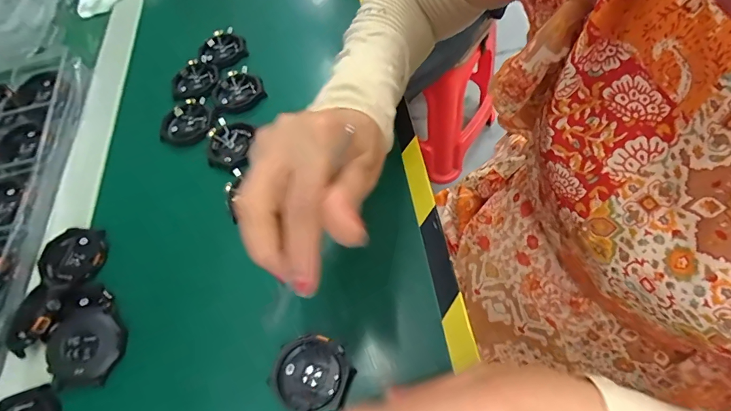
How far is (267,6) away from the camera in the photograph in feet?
2.03

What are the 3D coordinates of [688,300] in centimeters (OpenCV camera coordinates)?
(16.3, 4.8, 19.8)

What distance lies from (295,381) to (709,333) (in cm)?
23.7

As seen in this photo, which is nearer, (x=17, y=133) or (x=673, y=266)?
(x=673, y=266)

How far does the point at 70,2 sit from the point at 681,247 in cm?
71.2

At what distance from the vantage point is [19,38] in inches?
17.44

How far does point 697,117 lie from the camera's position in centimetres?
17.5

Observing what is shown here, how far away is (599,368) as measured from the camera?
0.34 meters

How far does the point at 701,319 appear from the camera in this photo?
19.6cm

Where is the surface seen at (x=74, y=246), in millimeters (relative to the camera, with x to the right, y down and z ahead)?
(-247, 35, 332)

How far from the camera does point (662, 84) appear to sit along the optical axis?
0.19m

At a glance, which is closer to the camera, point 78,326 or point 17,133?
point 78,326

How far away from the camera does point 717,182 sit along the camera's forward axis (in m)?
0.18

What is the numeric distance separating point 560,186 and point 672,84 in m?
0.08

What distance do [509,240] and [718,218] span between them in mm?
197

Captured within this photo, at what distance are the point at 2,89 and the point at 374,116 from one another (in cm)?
43.9

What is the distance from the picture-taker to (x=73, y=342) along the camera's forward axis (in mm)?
275

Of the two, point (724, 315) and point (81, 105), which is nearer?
point (724, 315)

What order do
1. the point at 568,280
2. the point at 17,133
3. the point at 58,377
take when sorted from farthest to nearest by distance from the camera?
1. the point at 17,133
2. the point at 568,280
3. the point at 58,377

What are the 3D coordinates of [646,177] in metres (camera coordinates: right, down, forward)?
(0.154, -0.015, 0.213)

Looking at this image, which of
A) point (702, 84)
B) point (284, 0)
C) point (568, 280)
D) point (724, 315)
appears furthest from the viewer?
point (284, 0)

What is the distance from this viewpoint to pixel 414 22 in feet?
1.04

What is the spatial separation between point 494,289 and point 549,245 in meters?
0.07
